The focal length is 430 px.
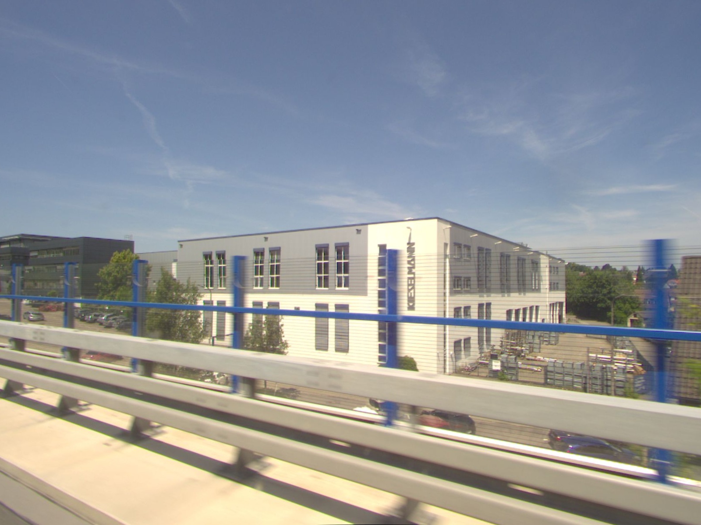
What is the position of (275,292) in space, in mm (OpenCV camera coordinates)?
(-9801, 3858, 57269)

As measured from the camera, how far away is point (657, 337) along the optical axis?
2.58 meters

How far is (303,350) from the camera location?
54.0 m

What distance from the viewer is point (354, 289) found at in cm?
4989

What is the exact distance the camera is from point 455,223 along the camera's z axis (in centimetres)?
4823

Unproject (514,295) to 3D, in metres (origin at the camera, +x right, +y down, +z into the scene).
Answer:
(26.56, 5.09, 68.29)

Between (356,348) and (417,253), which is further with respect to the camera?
(356,348)

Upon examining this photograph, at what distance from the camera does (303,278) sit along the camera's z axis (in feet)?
179

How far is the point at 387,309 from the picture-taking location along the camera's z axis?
3.67 m

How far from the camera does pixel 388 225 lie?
47556 mm

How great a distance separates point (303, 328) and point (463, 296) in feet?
66.0

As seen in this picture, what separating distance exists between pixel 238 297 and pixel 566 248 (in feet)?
11.1

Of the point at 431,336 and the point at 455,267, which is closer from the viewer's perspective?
the point at 431,336

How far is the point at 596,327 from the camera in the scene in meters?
2.76

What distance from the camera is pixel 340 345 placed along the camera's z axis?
5050 centimetres

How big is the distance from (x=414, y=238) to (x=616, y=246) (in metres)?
43.1

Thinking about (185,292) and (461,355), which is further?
(461,355)

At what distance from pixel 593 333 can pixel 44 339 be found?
5.34m

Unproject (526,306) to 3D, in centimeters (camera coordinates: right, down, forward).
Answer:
(3114, 758, 7457)

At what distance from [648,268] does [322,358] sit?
2005 inches

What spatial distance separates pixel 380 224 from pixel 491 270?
786 inches

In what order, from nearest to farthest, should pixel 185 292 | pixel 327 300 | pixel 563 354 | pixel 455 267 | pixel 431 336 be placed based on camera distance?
1. pixel 185 292
2. pixel 431 336
3. pixel 455 267
4. pixel 327 300
5. pixel 563 354

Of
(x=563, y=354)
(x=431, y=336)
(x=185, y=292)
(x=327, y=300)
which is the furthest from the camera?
(x=563, y=354)
